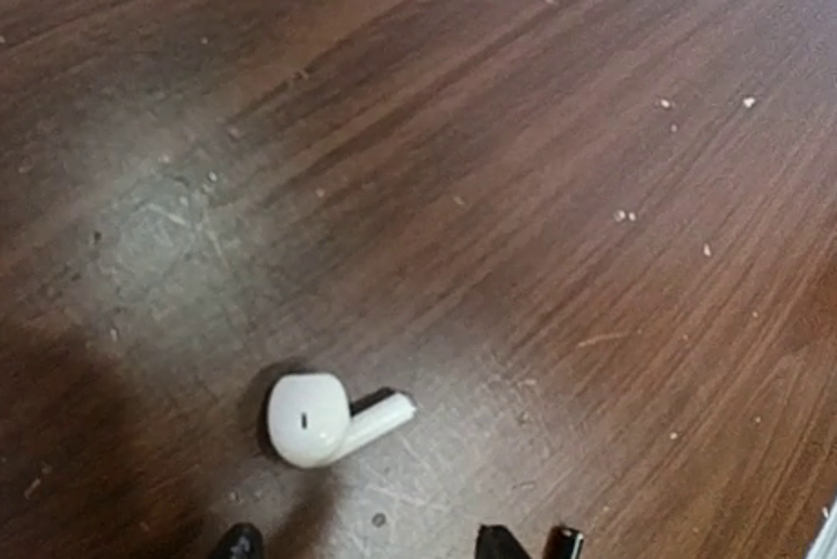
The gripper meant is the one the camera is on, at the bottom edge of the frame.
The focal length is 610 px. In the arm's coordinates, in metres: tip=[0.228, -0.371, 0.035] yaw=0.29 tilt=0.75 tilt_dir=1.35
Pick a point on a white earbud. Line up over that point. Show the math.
White earbud: pixel (313, 428)
Spot straight below the gripper: (319, 522)
Error right in the image ≈ -0.006 m
Error up in the image ≈ 0.022 m
Image right, in the arm's axes = (cos(yaw), sin(yaw)) = (cos(0.29), sin(0.29)) = (0.958, 0.286)
Image up, in the arm's axes = (-sin(yaw), cos(yaw)) = (-0.286, 0.958)
Move = error right × image right + error up × image up = -0.006 × (0.958, 0.286) + 0.022 × (-0.286, 0.958) = (-0.012, 0.019) m
New position = tip + move = (0.228, -0.371) + (-0.012, 0.019) = (0.216, -0.352) m
Distance to move = √((-0.012)² + 0.019²) = 0.022 m
Lined up before moving (within 0.02 m)? 0.022 ≥ 0.02, so no
